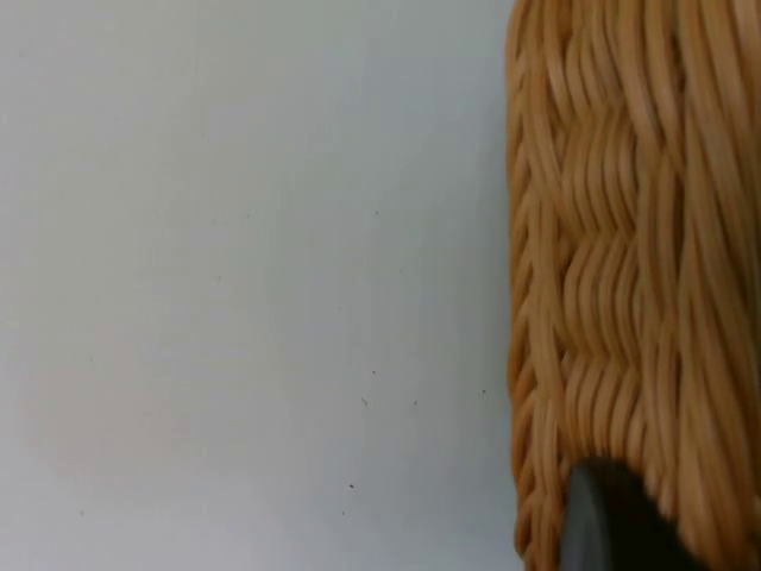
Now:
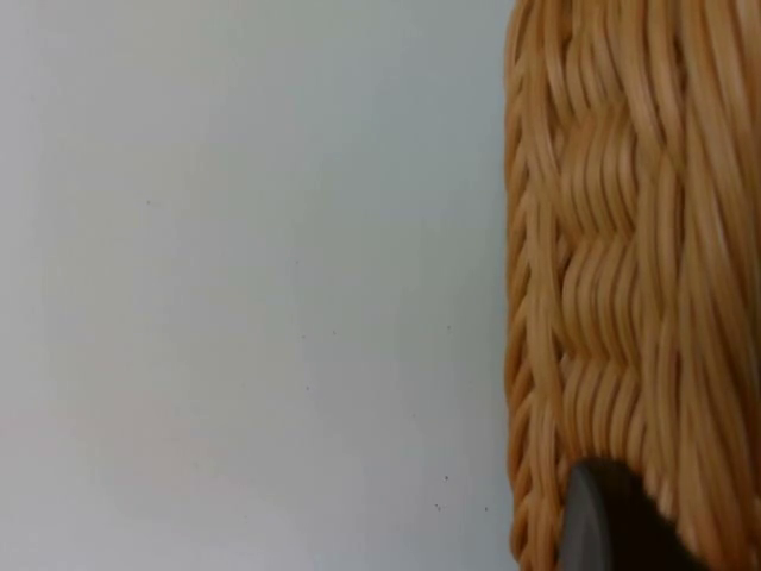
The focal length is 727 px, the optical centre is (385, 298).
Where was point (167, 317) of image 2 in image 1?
[46, 188]
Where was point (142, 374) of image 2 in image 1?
[20, 253]
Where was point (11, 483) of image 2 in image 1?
out of view
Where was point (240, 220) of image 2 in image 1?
[128, 76]
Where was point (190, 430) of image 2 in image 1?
[83, 316]
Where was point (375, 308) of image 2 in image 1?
[291, 182]
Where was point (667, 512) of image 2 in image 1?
on the gripper
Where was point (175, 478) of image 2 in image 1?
[69, 369]
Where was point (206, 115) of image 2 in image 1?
out of view
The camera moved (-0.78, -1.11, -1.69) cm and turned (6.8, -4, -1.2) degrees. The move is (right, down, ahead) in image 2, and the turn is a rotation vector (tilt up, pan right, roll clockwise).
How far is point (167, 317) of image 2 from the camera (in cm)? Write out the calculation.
Same point in image 1: (46, 188)
Lens distortion: small
Corrected for the turn = (46, 188) rotated by (-6.8, 4, 1.2) degrees = (111, 271)
Parallax in x = 111 − 167 = -56 px
Pixels from centre = 111 − 385 = -274 px
Depth = (focal length × move right − pixels from centre × move ahead) / parallax = (727 × (-0.78) − (-274) × (-1.69)) / (-56) = (-567.06 − 463.06) / (-56) = -1030.12 / (-56) = 18.4 cm
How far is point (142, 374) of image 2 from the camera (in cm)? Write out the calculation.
Same point in image 1: (20, 253)
Lens distortion: small
Corrected for the turn = (20, 253) rotated by (-6.8, 4, 1.2) degrees = (82, 333)
Parallax in x = 82 − 142 = -60 px
Pixels from centre = 82 − 385 = -303 px
Depth = (focal length × move right − pixels from centre × move ahead) / parallax = (727 × (-0.78) − (-303) × (-1.69)) / (-60) = (-567.06 − 512.07) / (-60) = -1079.13 / (-60) = 18.0 cm
